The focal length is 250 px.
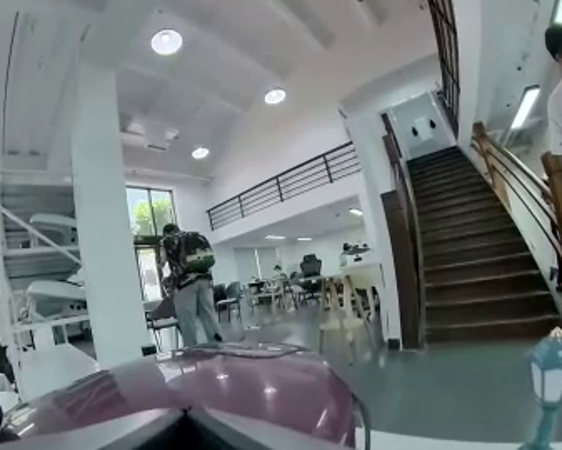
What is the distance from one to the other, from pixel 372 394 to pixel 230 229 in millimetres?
6910

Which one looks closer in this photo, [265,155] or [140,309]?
[140,309]

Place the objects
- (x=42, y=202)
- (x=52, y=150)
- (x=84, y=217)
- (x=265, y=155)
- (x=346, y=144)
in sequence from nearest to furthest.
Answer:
(x=84, y=217), (x=42, y=202), (x=52, y=150), (x=346, y=144), (x=265, y=155)

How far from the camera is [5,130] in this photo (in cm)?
149.3

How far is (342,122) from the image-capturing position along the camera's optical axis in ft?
22.830

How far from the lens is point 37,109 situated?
1.554 m

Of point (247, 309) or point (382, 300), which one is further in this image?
point (247, 309)

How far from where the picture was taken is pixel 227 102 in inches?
285.60

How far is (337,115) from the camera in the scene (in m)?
7.031

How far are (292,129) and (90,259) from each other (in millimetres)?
7236

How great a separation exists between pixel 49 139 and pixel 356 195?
6.184 m

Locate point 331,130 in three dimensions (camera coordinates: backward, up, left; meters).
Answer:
(-7.082, 2.491, -1.381)

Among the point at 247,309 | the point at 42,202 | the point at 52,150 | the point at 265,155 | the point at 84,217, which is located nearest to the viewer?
the point at 84,217

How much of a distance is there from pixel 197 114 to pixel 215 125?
0.925 metres

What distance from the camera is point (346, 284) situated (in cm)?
256.0

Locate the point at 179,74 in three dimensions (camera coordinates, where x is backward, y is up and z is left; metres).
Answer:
(-5.556, 3.741, 2.138)

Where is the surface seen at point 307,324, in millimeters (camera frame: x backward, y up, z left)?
(-3781, -1479, -464)

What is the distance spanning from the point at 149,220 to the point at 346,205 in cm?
574.4

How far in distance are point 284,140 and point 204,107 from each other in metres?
2.444

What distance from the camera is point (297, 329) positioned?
3.520m

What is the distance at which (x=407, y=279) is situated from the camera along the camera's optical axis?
6.935 feet

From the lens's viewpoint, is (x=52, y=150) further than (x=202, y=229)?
No

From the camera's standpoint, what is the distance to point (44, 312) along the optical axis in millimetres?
886
